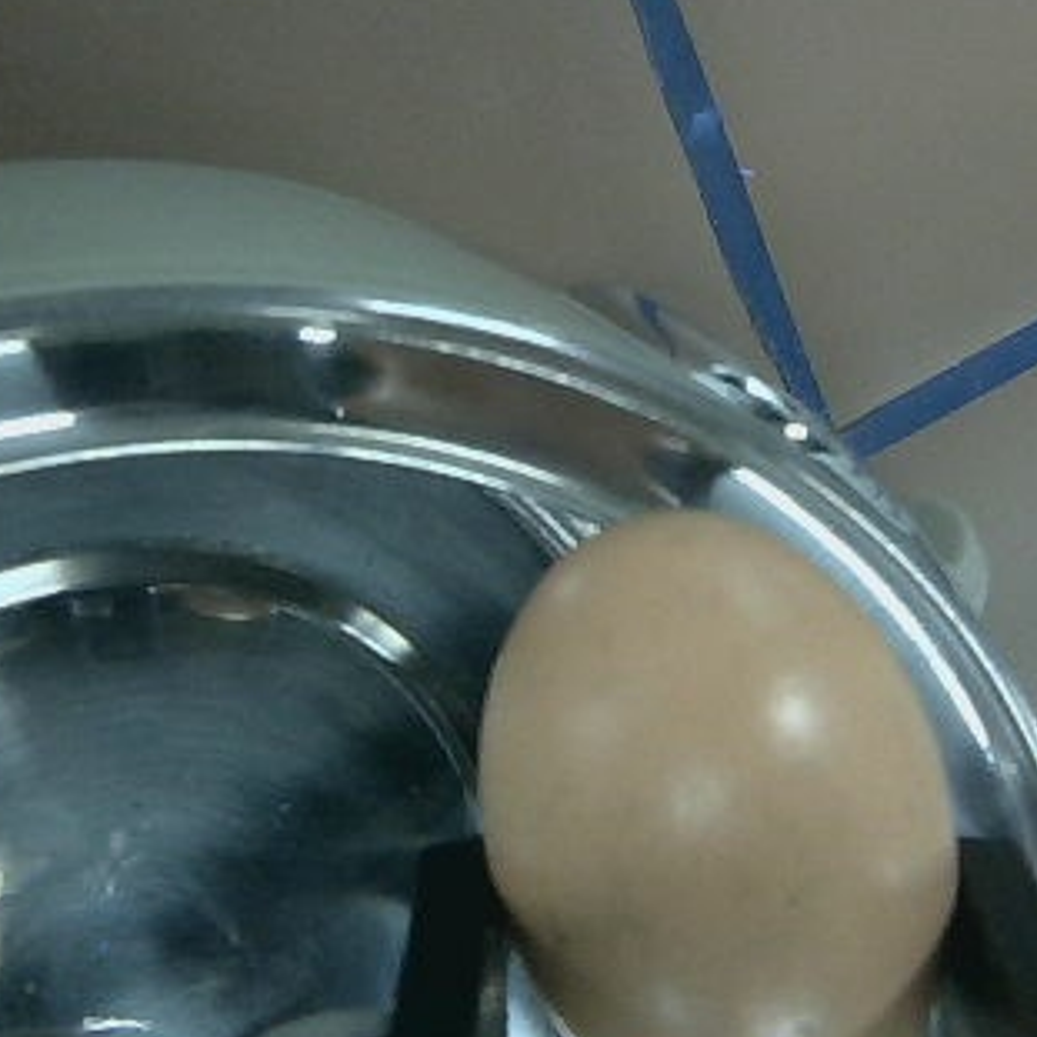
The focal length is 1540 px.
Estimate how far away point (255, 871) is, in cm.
22.6
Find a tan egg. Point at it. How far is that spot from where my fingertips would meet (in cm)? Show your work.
Where the fingertips would meet: pixel (718, 939), depth ≈ 16.0 cm
Tan egg: pixel (711, 771), depth ≈ 13.8 cm
Ahead = object depth - fingertip depth = 13.8 - 16.0 = -2.2 cm
Right of the fingertips ≈ -0.2 cm
Down from the fingertips ≈ -2.3 cm
Total distance = sqrt(ahead^2 + right^2 + down^2) = sqrt((-2.2)^2 + (-0.2)^2 + (-2.3)^2) = 3.2 cm
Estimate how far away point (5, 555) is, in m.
0.205
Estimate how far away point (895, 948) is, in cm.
13.6
